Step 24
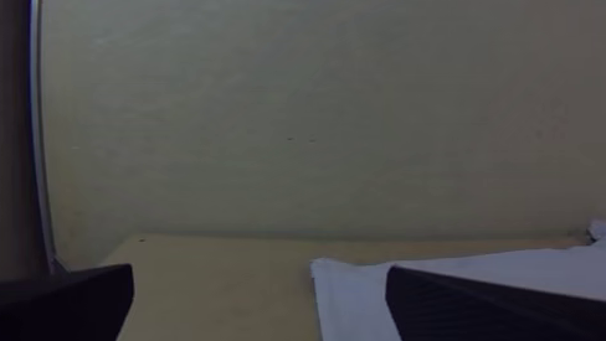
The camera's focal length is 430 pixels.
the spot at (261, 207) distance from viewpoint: 23.3 in.
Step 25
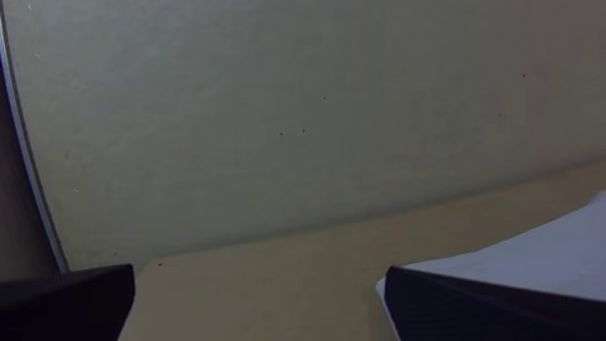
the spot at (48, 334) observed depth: 2.4 in.
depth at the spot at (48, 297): 2.4 in.
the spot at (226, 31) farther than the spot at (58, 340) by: 18.5 in.
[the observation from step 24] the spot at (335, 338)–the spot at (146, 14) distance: 18.4 in.
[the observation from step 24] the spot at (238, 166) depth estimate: 22.8 in.
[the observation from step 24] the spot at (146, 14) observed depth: 20.9 in.
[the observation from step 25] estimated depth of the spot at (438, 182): 23.1 in.
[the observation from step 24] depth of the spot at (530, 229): 23.1 in.
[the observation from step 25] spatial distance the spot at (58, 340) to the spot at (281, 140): 20.2 in.
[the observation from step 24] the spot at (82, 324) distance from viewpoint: 2.8 in.
